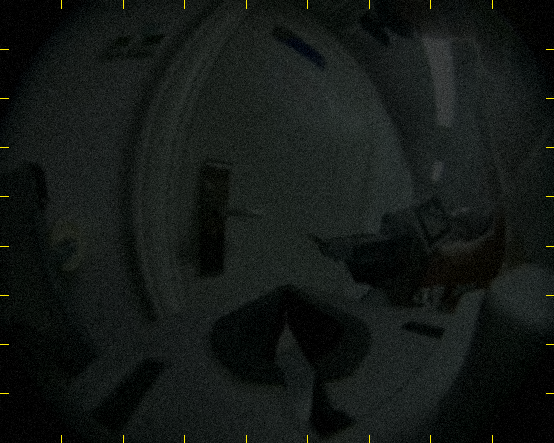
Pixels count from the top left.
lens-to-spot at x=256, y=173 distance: 0.380 meters
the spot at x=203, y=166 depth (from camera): 0.300 meters
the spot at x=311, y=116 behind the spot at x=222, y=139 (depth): 0.123 meters
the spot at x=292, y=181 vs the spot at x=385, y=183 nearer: The spot at x=292, y=181
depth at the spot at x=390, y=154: 0.965 meters
